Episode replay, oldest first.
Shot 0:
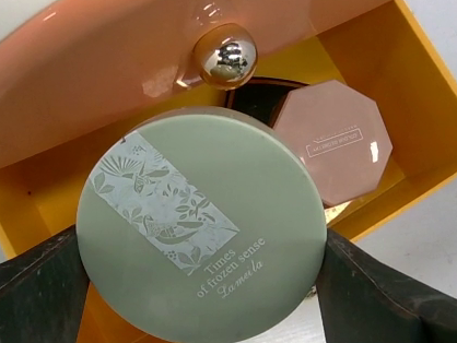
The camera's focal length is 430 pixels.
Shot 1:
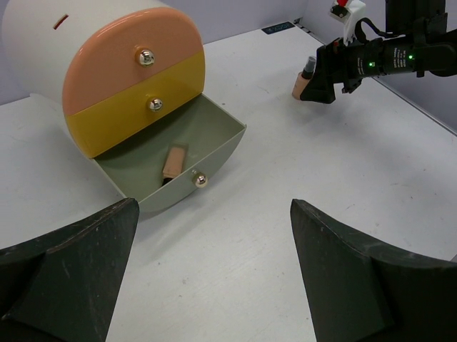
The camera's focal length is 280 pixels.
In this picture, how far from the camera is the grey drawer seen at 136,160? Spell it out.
Four hundred seventy millimetres

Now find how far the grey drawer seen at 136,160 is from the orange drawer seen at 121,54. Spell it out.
One hundred ninety-six millimetres

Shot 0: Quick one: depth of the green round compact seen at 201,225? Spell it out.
One hundred twenty-five millimetres

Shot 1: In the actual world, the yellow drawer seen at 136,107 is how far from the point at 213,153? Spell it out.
One hundred twenty-seven millimetres

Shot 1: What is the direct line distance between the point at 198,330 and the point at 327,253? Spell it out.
Three hundred twenty-four millimetres

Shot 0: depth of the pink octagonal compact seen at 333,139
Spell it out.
Two hundred twenty-two millimetres

